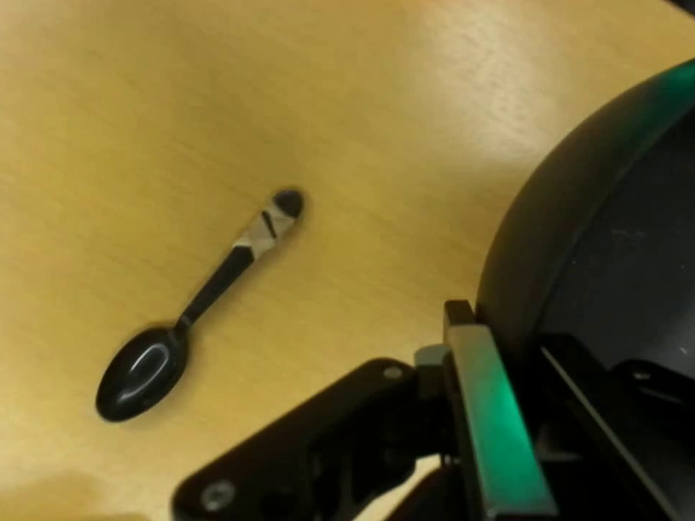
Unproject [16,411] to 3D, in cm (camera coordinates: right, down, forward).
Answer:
(-19.2, 8.8, 32.2)

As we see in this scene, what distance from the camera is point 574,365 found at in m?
0.116

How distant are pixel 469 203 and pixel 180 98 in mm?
170

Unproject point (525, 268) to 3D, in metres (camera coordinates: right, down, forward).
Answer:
(0.042, 0.002, 0.122)

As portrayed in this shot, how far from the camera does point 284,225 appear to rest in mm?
291

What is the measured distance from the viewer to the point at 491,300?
5.44 inches

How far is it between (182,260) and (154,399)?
77mm

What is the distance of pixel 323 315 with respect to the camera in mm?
307

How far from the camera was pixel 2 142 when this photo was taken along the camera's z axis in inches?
12.01

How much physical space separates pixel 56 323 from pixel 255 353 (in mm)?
114

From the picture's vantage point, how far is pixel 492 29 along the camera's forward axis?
28.5 cm

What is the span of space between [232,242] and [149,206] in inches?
1.96

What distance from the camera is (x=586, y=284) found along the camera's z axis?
0.589 feet

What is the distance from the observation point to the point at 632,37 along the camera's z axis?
28.2 cm

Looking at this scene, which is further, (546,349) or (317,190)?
(317,190)

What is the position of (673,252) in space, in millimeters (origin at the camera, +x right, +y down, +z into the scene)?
(117, -3, 184)

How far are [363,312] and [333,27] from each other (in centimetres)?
15.9

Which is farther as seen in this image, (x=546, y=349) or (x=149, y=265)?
(x=149, y=265)

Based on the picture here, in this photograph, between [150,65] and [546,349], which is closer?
[546,349]

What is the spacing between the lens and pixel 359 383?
114 millimetres

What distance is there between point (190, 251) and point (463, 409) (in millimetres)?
240
